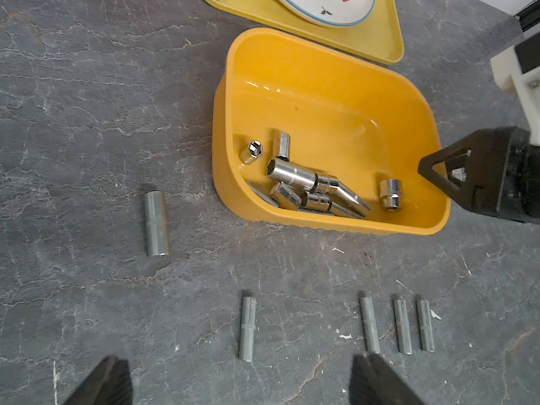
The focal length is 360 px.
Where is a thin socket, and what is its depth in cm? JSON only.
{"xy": [158, 238], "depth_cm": 28.2}
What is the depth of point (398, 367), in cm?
35.1
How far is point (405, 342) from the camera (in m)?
0.356
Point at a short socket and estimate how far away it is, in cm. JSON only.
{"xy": [251, 152], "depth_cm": 33.8}
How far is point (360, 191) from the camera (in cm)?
39.8
